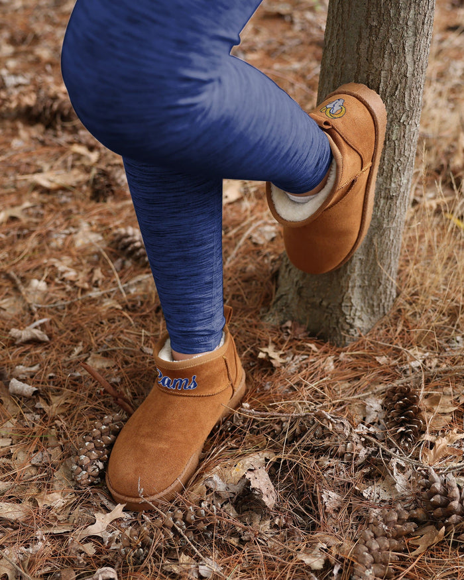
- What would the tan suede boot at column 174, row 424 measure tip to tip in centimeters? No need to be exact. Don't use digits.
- Twenty-eight centimetres
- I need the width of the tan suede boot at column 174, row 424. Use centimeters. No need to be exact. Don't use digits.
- Nine centimetres
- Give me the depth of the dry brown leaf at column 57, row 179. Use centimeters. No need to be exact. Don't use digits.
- One hundred fifty centimetres
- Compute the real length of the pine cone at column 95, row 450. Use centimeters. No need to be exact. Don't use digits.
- Ten centimetres
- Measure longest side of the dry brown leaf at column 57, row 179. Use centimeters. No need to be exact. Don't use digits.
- Fourteen centimetres
